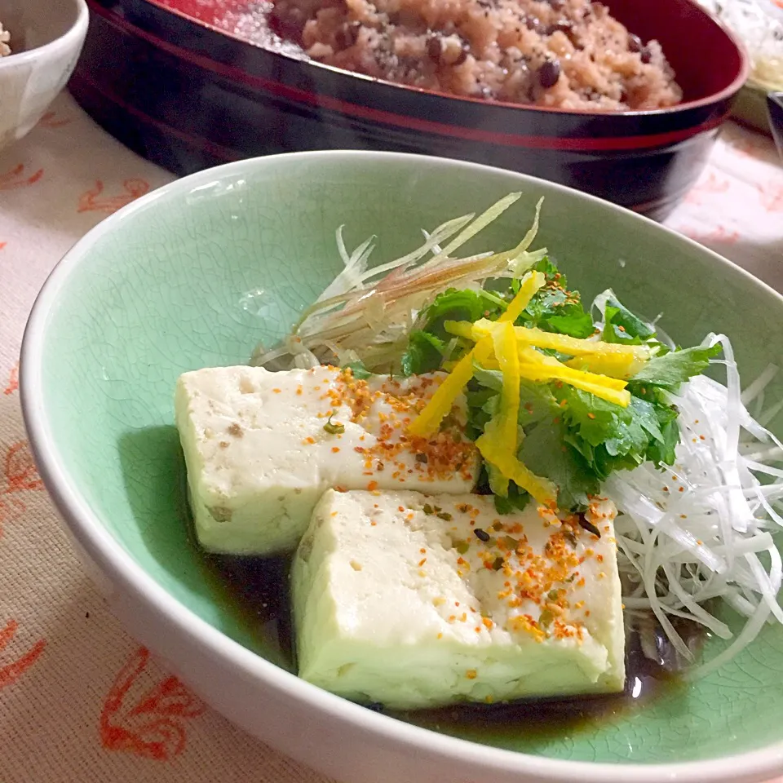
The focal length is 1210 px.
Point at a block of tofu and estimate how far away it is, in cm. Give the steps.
Pixel: (456, 601)
Endpoints: (292, 589), (620, 611)
Size in pixels = √((620 - 292)² + (611 - 589)²) = 329 px
True size ≈ 5.8 cm
Depth = focal length · true size / size in pixels = 1210 · 5.8 / 329 = 21.3 cm
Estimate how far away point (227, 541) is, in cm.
22.9
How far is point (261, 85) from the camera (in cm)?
29.8
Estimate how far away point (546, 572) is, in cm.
21.9
